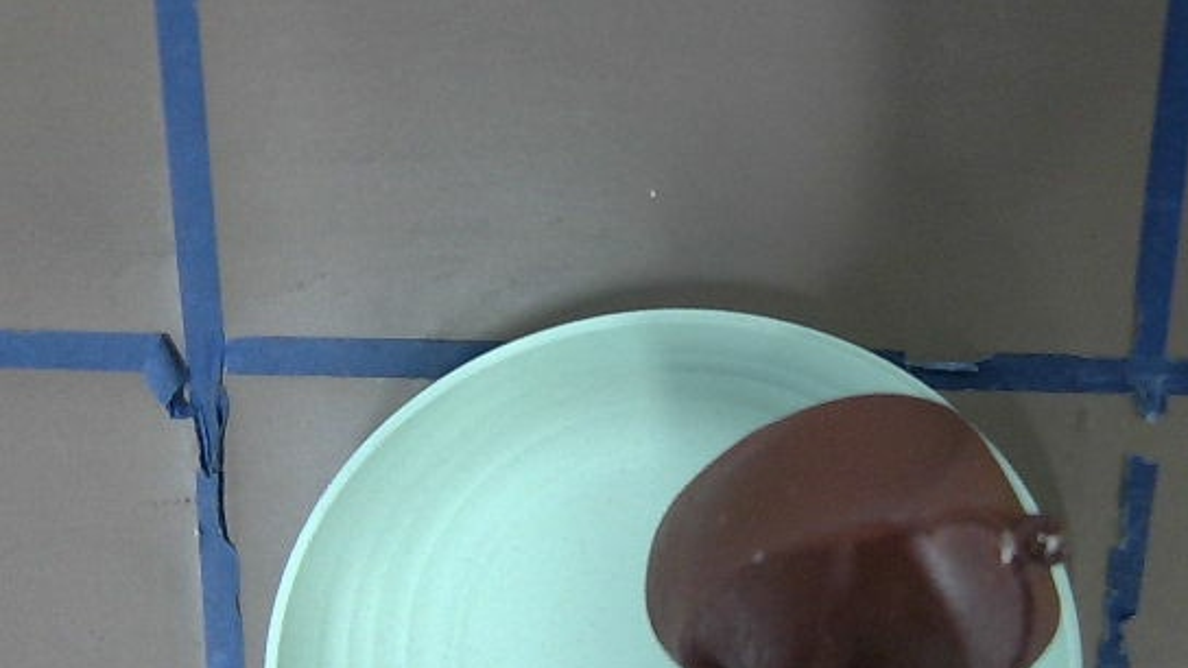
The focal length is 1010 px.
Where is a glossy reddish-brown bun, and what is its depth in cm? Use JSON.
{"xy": [857, 557], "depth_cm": 13.2}
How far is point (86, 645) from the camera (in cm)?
27.3
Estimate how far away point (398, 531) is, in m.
0.25
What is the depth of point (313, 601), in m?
0.25
